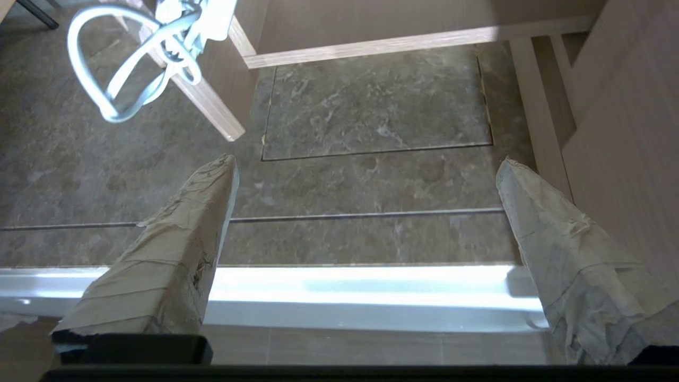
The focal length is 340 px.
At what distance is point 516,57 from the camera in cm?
42.7

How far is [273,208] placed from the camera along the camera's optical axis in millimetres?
439

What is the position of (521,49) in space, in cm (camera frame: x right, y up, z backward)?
(21.4, 17.6, -40.7)

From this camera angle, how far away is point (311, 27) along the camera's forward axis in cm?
38.9

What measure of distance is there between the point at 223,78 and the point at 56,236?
0.373 meters

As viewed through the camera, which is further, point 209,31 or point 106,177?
point 106,177

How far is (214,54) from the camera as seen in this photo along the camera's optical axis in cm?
33.8

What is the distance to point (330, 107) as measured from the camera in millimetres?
491

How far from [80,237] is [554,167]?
23.85 inches

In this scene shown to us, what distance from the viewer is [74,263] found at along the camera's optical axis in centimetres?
46.8

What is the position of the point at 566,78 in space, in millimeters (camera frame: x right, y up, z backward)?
(217, 114, -330)

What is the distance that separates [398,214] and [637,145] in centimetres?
23.2

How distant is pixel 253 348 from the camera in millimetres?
1262

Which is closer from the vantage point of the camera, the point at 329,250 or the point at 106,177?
the point at 329,250

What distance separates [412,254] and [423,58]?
0.955 ft

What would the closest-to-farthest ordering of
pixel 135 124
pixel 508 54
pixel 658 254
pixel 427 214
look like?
1. pixel 658 254
2. pixel 427 214
3. pixel 508 54
4. pixel 135 124

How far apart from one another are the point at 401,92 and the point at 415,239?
21.3cm

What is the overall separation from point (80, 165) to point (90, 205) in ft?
0.295

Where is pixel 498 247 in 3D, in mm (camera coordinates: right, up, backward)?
(165, -55, -363)

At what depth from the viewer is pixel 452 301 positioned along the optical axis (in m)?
0.433

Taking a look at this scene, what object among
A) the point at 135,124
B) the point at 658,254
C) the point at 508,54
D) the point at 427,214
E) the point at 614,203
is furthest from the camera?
the point at 135,124

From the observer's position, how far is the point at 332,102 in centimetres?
49.4
